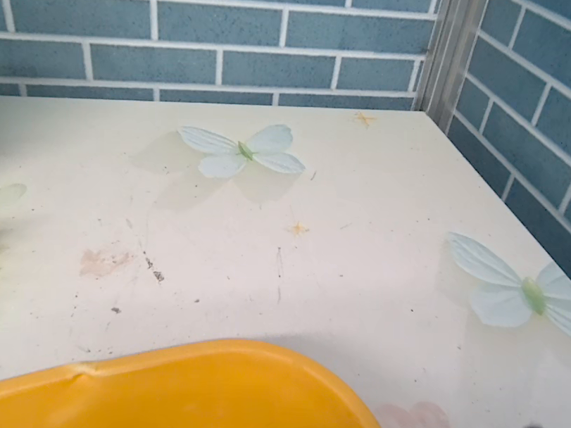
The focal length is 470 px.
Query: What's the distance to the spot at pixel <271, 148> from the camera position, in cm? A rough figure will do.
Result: 43 cm.
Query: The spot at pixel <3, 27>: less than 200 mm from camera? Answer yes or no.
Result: No.
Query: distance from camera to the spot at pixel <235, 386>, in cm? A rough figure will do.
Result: 18 cm.
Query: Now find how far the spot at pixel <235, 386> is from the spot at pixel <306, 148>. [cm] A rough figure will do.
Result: 28 cm.
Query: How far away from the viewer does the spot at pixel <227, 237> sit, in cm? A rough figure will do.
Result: 33 cm.
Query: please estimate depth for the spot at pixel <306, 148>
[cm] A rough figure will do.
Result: 44 cm.
